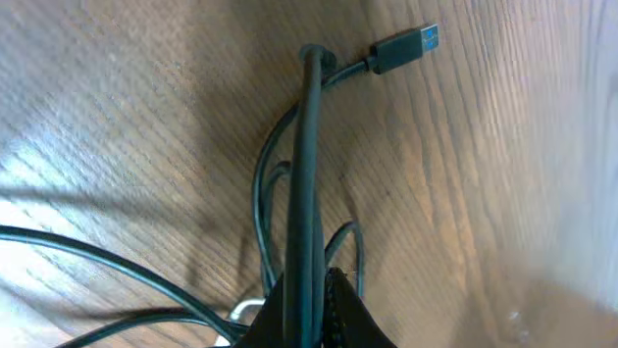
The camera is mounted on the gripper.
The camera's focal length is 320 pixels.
Pixel (201, 124) to pixel (140, 273), how far? Report lengths in cm. Tell me briefly. Straight-line distance, pixel (201, 124) to pixel (140, 273): 6.7 centimeters.
So how far away from us is pixel (201, 124) in this picture? Report lengths in cm. Answer in a sentence. Looking through the camera, pixel (201, 124) is about 13.3 centimeters away.
Given pixel (528, 316) and pixel (140, 273), return the one closer to the camera. Answer in a sentence. Looking at pixel (528, 316) and pixel (140, 273), what sits nearer the lens is pixel (140, 273).
